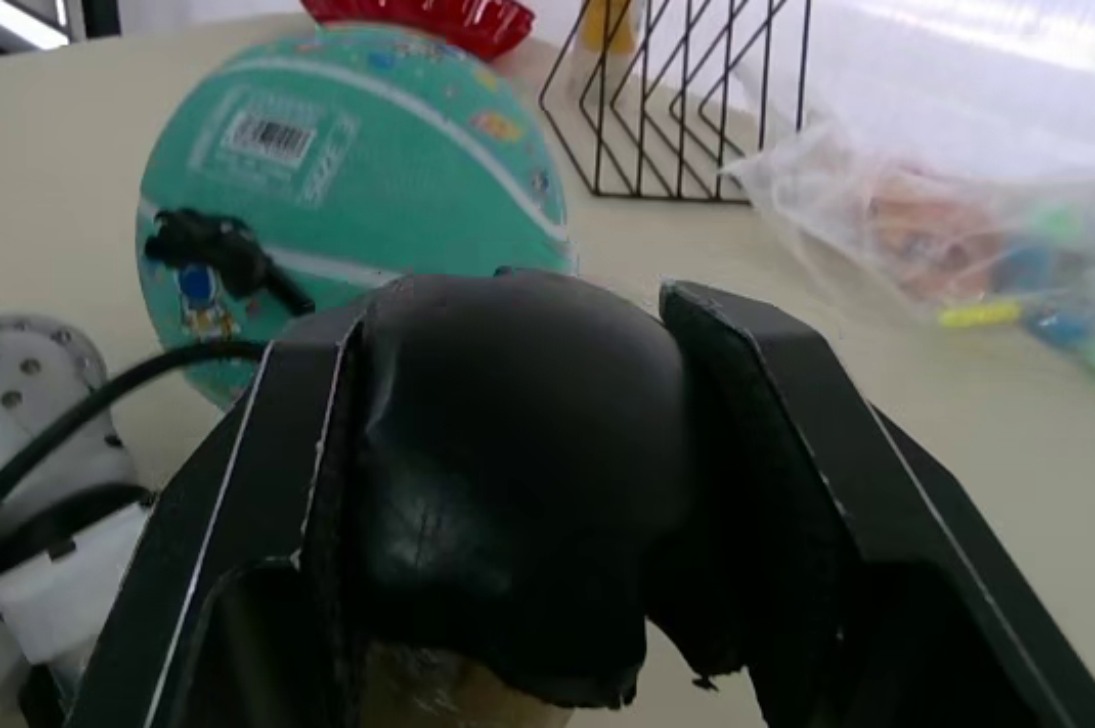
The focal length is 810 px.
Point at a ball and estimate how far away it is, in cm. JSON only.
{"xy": [371, 152], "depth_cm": 25.4}
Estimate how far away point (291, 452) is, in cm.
6.3
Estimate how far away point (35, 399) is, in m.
0.234
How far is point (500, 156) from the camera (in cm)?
27.1
